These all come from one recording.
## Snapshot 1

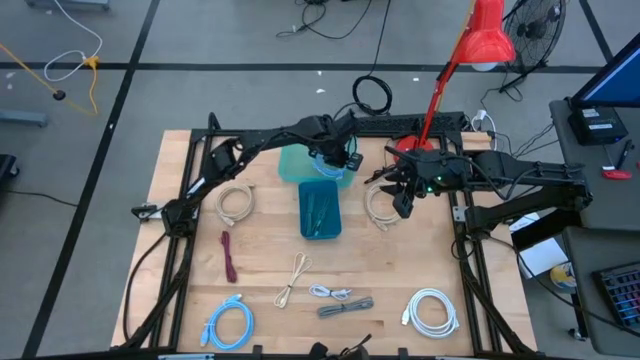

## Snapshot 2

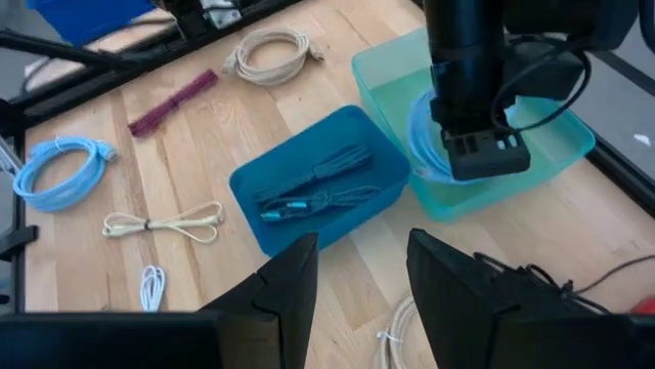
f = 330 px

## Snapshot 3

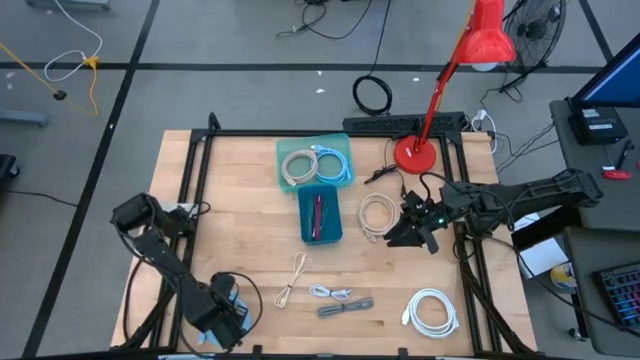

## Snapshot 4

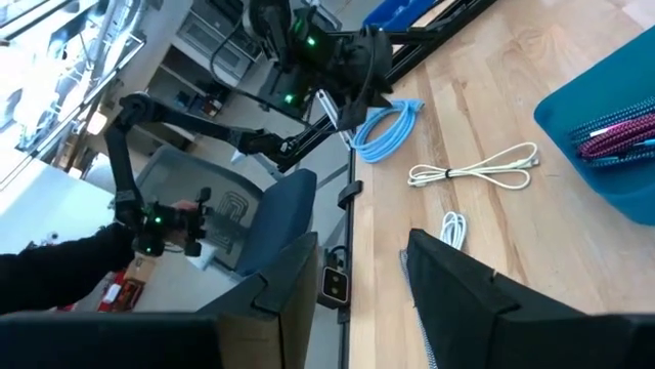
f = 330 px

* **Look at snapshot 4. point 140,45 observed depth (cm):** 471.9
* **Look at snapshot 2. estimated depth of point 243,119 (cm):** 52.2
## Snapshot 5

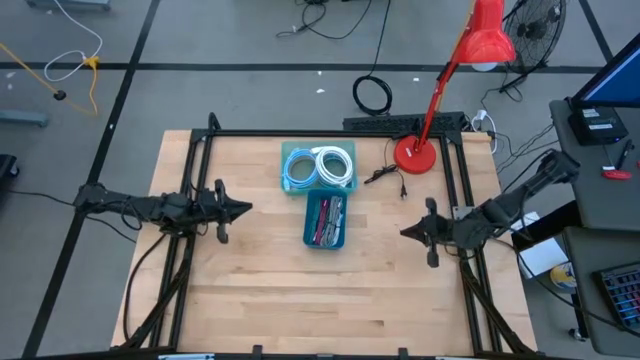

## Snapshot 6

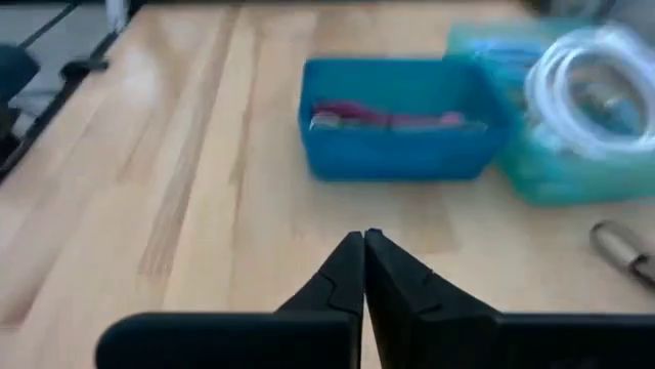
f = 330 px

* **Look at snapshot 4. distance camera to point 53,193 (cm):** 457.0
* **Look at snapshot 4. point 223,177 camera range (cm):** 175.0
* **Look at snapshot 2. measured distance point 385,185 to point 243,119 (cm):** 25.2
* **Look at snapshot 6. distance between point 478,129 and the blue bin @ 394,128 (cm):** 7.1
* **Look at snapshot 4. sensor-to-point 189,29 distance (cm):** 477.5
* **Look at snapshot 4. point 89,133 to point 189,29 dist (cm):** 216.9
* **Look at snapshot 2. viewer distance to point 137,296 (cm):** 41.2
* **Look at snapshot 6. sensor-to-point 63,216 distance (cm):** 29.1
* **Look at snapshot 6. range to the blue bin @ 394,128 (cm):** 27.9
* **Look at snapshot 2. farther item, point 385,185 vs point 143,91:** point 143,91
